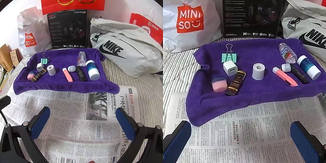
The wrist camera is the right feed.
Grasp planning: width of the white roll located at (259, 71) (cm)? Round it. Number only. 3
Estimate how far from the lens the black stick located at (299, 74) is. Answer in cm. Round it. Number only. 30
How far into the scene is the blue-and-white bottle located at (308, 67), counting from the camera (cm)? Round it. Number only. 29
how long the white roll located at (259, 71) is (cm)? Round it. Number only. 4
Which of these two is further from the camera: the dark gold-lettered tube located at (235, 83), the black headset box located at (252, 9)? black headset box
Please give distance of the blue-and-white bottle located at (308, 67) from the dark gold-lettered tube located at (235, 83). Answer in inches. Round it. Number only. 8
